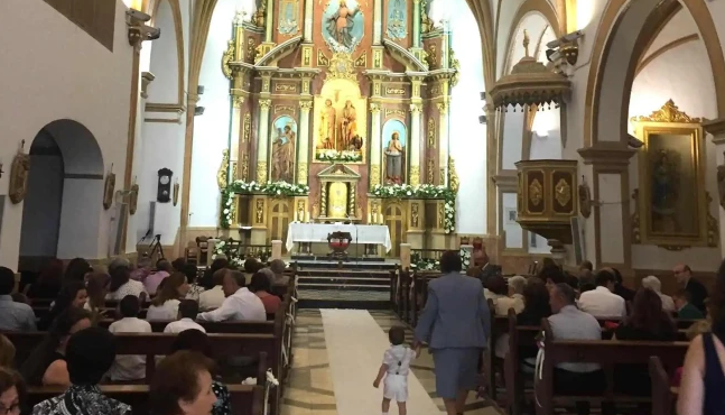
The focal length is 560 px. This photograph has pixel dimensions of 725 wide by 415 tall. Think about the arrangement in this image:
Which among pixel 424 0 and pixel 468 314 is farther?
pixel 424 0

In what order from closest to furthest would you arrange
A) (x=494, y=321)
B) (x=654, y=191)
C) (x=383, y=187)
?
(x=494, y=321) → (x=654, y=191) → (x=383, y=187)

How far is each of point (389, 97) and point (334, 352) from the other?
13.5 metres

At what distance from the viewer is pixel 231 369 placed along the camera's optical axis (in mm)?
4872

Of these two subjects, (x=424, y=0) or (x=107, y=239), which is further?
(x=424, y=0)

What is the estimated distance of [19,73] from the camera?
673 centimetres

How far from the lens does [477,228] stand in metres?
18.7

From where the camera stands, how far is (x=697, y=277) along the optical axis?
34.1ft

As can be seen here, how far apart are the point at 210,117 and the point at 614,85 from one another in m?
13.2

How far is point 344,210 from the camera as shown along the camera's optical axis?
19.0 meters

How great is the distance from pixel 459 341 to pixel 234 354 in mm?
1786

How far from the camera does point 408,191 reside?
18.7 meters

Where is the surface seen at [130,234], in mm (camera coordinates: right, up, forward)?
(-4547, -538, 11030)

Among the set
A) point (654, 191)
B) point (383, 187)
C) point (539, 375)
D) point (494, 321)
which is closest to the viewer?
point (539, 375)

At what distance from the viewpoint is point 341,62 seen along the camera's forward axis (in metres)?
19.7

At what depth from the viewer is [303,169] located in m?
19.2

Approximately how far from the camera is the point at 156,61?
50.4 ft

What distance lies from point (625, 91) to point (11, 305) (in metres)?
9.62

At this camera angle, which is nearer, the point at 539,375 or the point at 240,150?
the point at 539,375

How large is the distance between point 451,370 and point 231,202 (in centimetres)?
1466

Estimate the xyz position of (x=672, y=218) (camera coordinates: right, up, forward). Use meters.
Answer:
(6.35, -0.22, 11.56)

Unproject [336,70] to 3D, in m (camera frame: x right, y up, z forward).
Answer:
(-0.90, 4.81, 19.70)

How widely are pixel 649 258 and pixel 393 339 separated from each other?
870cm
